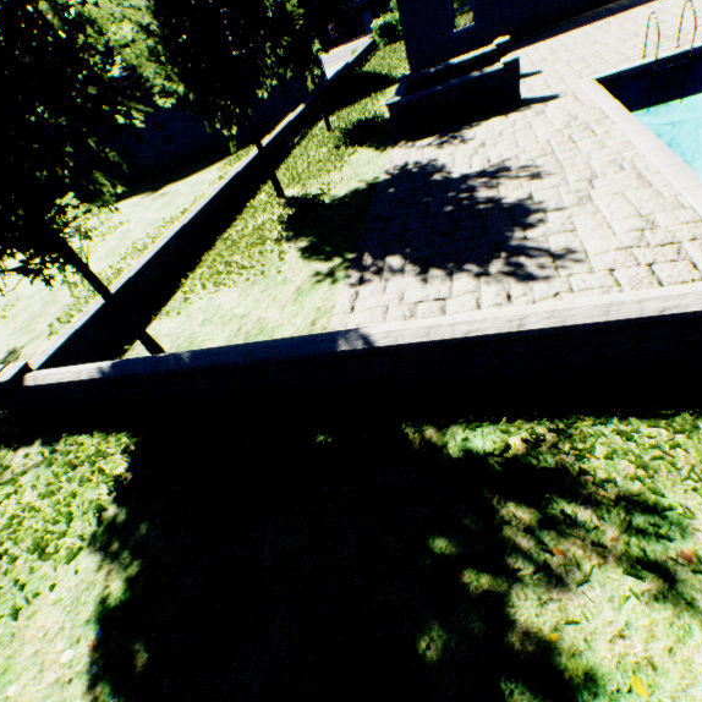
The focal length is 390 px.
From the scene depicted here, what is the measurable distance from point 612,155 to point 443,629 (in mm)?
8033

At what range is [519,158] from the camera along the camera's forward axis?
839 centimetres

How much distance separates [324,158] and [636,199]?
33.1 feet

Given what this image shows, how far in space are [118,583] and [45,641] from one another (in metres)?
0.78

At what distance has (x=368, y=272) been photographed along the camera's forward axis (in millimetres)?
6931

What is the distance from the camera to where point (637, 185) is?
245 inches

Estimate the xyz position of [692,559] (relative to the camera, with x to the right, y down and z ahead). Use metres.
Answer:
(2.31, 1.41, 2.70)

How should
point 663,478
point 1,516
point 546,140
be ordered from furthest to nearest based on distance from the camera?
point 546,140 → point 1,516 → point 663,478

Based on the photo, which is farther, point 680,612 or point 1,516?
point 1,516

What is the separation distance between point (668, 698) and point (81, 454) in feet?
22.4

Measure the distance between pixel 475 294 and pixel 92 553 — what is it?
5722 mm

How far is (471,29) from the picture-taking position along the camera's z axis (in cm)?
1771

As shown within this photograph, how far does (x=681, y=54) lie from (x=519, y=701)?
13600 mm

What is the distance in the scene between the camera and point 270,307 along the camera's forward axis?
23.4ft

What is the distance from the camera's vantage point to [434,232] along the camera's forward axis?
7.20 meters

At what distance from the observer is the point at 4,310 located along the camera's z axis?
1296cm

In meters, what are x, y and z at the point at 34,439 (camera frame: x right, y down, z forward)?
(-5.35, 1.50, 6.39)

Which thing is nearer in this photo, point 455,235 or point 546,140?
point 455,235

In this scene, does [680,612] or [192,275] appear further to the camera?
[192,275]

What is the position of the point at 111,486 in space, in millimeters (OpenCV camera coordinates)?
(-3109, 1756, 4936)

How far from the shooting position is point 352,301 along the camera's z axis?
6.40 m

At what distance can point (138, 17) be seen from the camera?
347 inches

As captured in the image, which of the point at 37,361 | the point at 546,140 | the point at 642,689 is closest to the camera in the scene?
the point at 642,689
